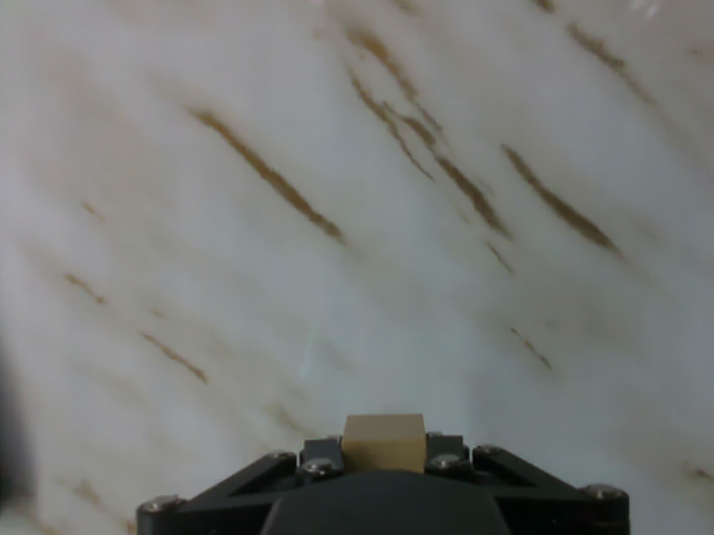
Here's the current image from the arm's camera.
[INFO] viewer distance to pixel 711,384 (inches): 12.0
[INFO] pixel 174,361 depth estimate (inches): 12.6
[INFO] estimated 3D distance, pixel 711,384 to pixel 679,448 (inches): 1.3
[INFO] camera depth of pixel 637,280 (inches): 11.9
[INFO] pixel 573,24 distance to camera (inches): 11.4
